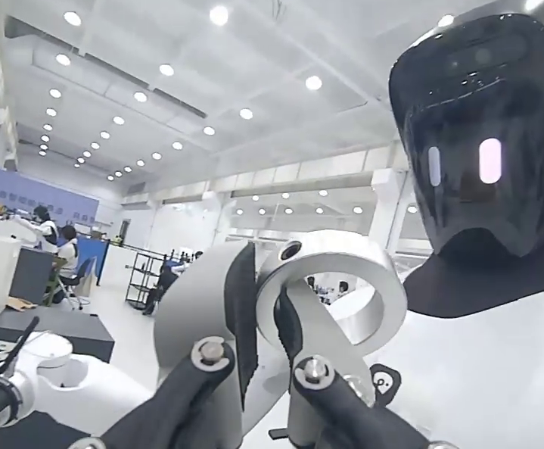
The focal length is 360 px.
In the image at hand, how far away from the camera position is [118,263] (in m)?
6.49

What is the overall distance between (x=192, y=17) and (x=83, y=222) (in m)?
4.21

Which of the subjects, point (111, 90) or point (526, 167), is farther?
point (111, 90)

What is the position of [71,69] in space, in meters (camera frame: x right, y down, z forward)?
(-3.742, -2.894, 6.972)

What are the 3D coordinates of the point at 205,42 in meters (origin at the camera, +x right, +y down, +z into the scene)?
(-0.981, -2.652, 5.644)

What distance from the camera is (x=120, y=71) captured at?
698.5cm

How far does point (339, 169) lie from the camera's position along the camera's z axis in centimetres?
713.2

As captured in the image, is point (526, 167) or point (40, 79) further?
point (40, 79)

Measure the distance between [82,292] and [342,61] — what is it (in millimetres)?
4776

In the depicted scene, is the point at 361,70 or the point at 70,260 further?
the point at 361,70

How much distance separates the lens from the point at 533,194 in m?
0.31

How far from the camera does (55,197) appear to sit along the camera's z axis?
6872mm

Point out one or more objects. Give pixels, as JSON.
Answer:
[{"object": "large metal ring", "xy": [346, 255]}]

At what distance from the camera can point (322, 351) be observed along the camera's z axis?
0.318 ft

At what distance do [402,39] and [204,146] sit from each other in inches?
182.48

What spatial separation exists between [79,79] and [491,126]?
26.761ft

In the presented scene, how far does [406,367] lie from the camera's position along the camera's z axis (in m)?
0.27

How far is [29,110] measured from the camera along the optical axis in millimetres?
7235
